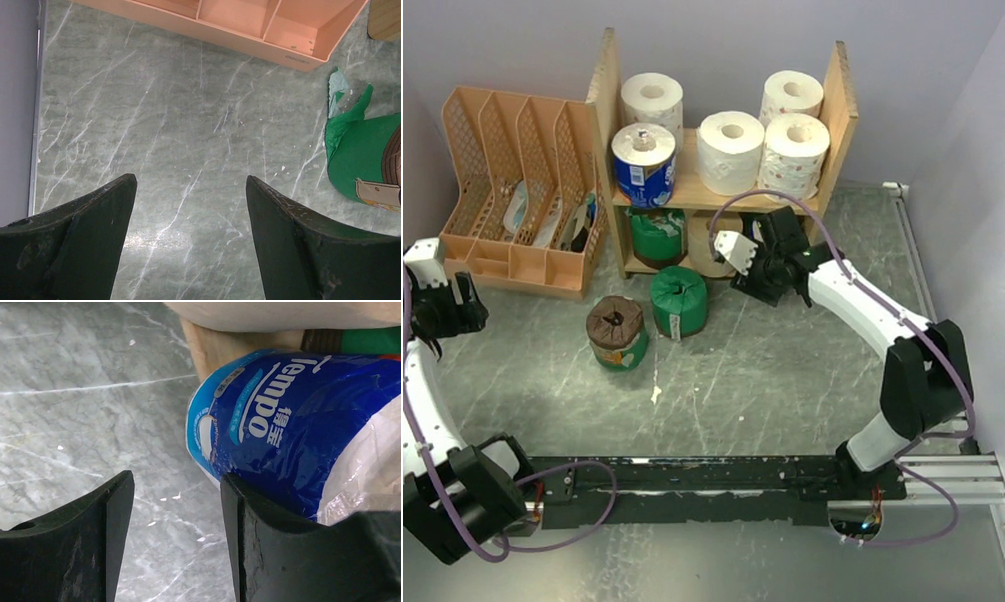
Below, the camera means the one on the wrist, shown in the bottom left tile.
Question: How much space is there between your fingertips and the blue roll seen at <291, 419>?
Answer: roughly 2.6 in

